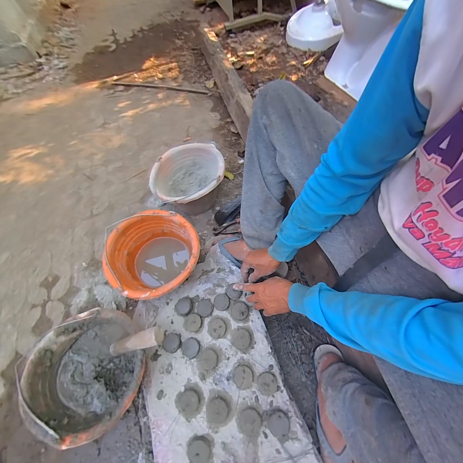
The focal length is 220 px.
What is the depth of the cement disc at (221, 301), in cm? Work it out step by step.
Edge pixels: (221, 293), (221, 311)
Physical size ≈ 4.8 cm
Size in the image = 311 − 293 = 18 px
Depth = focal length × physical size ÷ size in the image = 220 × 4.8 ÷ 18 = 58.7 cm
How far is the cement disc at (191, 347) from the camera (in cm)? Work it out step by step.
Edge pixels: (190, 337), (190, 359)
Physical size ≈ 5.5 cm
Size in the image = 359 − 337 = 22 px
Depth = focal length × physical size ÷ size in the image = 220 × 5.5 ÷ 22 = 55.0 cm
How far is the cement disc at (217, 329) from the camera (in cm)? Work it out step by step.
Edge pixels: (217, 316), (217, 338)
Physical size ≈ 5.7 cm
Size in the image = 338 − 316 = 22 px
Depth = focal length × physical size ÷ size in the image = 220 × 5.7 ÷ 22 = 57.0 cm
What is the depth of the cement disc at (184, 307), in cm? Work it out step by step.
Edge pixels: (183, 297), (183, 316)
Physical size ≈ 5.3 cm
Size in the image = 316 − 297 = 19 px
Depth = focal length × physical size ÷ size in the image = 220 × 5.3 ÷ 19 = 61.4 cm
